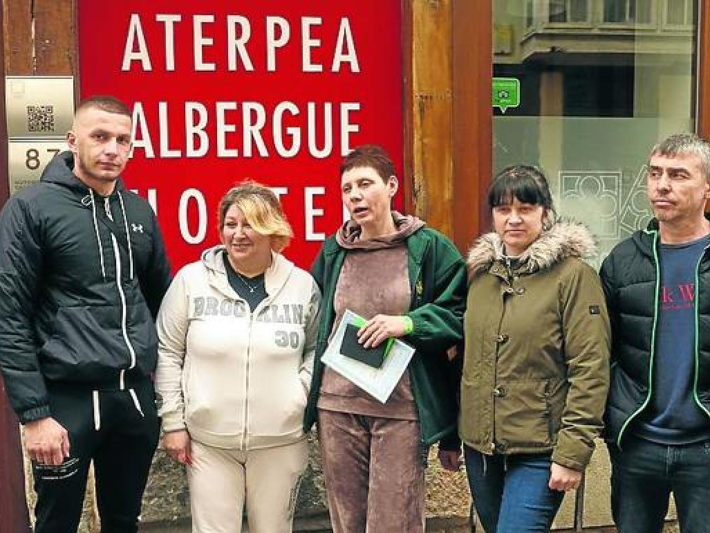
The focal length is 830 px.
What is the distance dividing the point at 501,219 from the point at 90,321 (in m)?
1.42

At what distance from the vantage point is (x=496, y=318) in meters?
2.73

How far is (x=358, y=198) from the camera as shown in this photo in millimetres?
2886

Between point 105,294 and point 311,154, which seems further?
point 311,154

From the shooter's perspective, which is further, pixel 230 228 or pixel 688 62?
pixel 688 62

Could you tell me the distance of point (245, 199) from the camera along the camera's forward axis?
2899mm

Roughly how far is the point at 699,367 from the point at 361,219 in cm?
122

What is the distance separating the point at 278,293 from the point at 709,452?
154 cm

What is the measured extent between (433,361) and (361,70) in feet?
5.99

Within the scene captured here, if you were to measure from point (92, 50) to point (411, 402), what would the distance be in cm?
234

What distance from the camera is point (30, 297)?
2741 mm

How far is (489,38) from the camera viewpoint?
4123 mm

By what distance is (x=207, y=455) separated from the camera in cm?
294

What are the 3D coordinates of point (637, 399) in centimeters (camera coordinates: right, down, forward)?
(93, 44, 270)

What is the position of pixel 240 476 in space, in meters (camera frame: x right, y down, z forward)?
(-0.41, 0.75, 2.97)

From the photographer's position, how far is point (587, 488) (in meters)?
4.24

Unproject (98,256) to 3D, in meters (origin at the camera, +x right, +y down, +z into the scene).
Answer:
(-0.87, -0.03, 2.83)

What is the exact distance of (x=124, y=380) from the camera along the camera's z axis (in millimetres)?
2874

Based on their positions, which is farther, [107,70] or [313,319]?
[107,70]

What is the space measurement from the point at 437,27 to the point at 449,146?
1.91 feet

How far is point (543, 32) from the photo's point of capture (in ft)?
14.3
